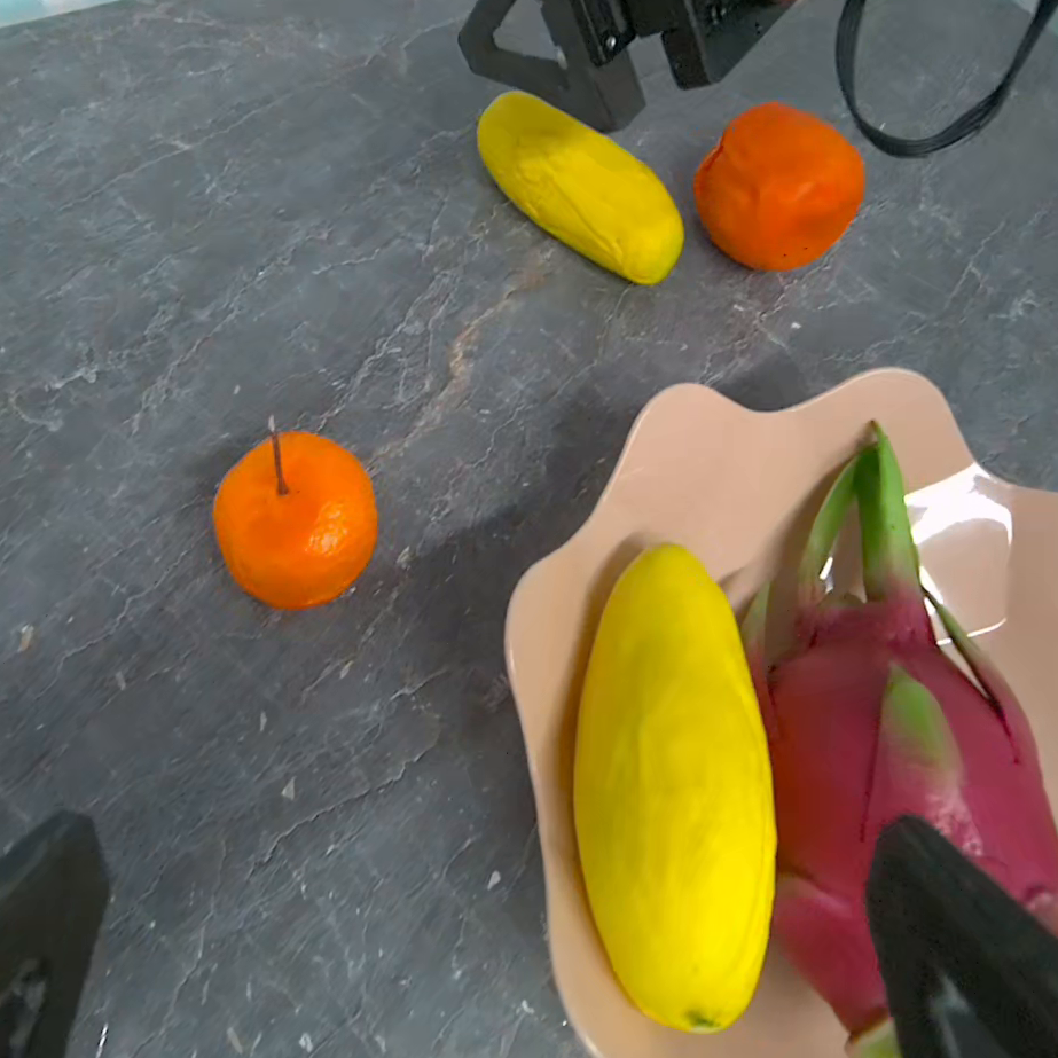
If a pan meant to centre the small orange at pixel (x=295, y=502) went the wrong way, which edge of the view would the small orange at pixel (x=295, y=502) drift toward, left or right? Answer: Left.
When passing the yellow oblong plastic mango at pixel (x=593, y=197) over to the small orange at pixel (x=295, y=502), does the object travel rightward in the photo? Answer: No.
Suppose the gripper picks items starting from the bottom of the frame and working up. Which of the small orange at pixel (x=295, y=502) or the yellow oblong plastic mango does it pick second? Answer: The yellow oblong plastic mango.
